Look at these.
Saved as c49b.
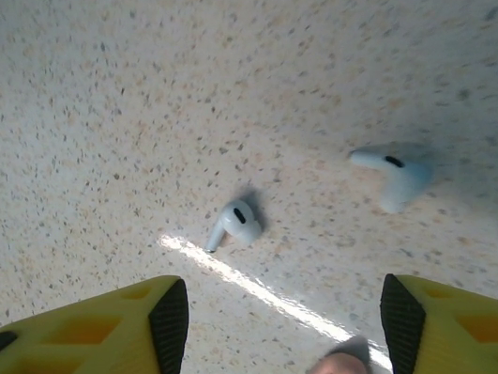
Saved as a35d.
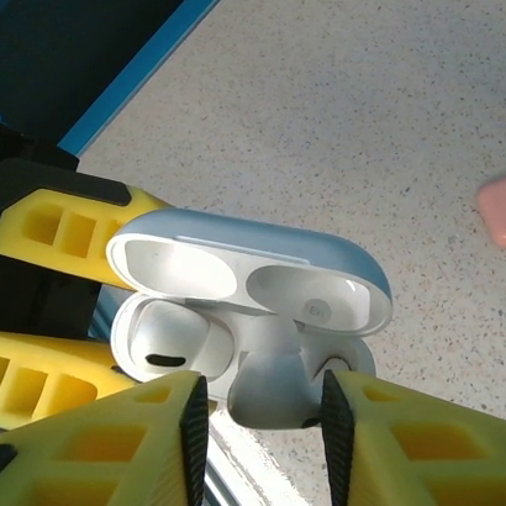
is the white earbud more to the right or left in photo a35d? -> Left.
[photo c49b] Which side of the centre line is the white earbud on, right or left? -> Right.
